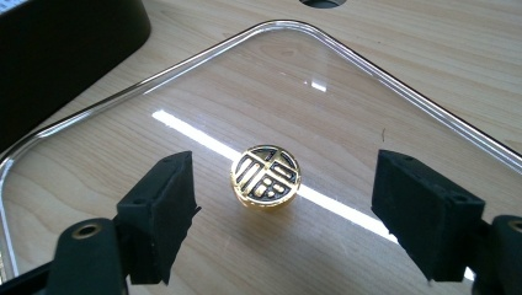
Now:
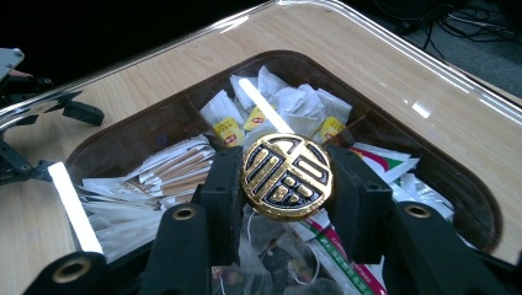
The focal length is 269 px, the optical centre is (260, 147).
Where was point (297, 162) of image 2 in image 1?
moved
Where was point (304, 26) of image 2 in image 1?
out of view
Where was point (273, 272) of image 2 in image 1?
out of view
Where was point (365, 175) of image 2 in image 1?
on the gripper
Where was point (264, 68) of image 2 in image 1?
out of view
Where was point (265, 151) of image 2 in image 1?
moved
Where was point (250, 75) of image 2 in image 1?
out of view
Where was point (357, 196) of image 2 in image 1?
on the gripper
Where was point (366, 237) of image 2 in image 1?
on the gripper
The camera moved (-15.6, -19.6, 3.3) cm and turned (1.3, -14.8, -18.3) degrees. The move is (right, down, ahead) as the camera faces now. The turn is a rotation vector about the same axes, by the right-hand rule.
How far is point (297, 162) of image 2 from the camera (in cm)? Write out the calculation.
Same point in image 1: it moved, so can't triangulate
Depth ≈ 9.6 cm
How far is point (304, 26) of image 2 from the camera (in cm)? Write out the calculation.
Same point in image 1: out of view, so can't triangulate
Depth ≈ 43.0 cm
